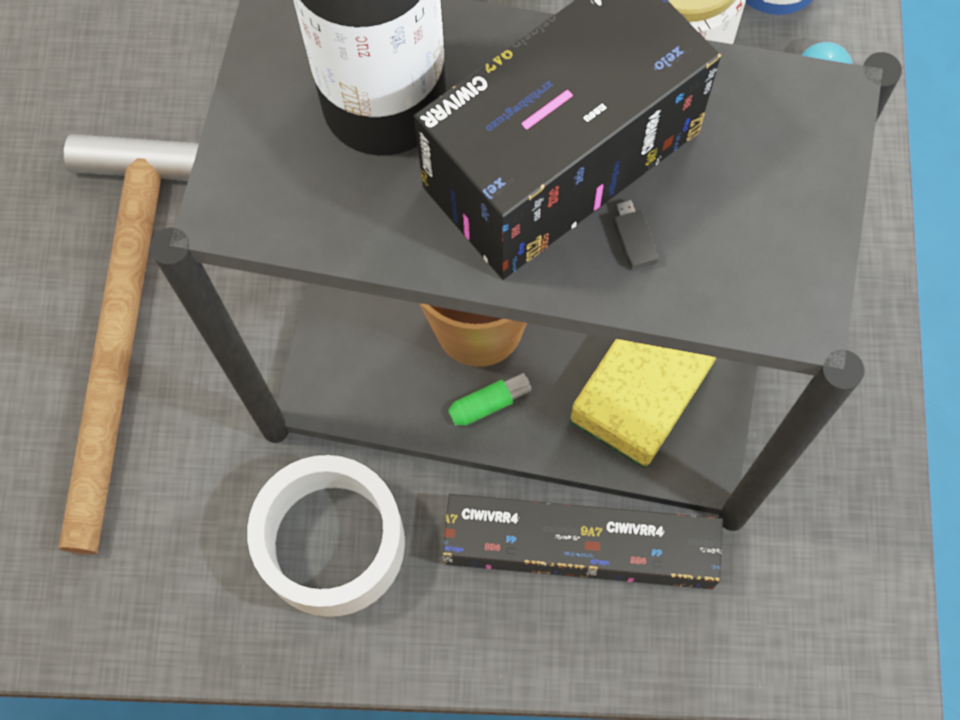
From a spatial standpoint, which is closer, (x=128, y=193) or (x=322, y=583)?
(x=322, y=583)

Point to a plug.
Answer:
[488, 400]

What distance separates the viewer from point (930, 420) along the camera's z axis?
5.492 ft

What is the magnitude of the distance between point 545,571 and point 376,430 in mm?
146

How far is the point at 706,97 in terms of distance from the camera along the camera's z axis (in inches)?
25.42

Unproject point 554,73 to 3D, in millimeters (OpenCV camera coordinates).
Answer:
(32, -121, 610)

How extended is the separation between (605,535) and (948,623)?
0.833 metres

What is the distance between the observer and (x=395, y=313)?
0.989 meters

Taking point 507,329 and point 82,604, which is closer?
point 507,329

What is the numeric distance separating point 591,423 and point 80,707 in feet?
2.949

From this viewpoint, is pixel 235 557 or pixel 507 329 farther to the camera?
pixel 235 557

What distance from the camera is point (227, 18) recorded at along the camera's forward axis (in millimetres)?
1079

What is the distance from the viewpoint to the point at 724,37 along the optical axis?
3.249 feet

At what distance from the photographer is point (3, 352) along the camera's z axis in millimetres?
1001

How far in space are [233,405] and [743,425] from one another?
345 millimetres

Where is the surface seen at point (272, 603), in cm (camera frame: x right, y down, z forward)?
(-13.6, 16.0, 94.5)

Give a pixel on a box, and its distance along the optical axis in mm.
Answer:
(563, 123), 603 mm

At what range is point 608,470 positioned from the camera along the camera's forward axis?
0.953 meters

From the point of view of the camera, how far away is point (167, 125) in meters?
1.053
